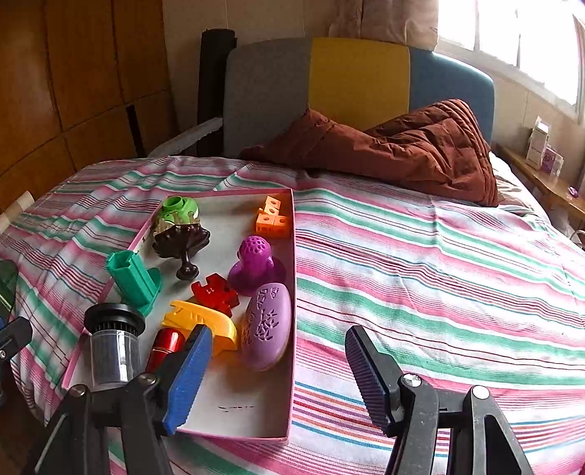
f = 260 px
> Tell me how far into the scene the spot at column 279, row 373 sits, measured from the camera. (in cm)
17.1 cm.
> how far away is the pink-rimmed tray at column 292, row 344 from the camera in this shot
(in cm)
16.8 cm.
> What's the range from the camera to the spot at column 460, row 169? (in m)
0.418 m.
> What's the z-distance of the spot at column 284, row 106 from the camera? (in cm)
90.8 cm.
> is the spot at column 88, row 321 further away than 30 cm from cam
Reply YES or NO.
NO.
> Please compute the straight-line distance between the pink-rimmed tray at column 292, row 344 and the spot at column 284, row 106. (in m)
0.948 m.
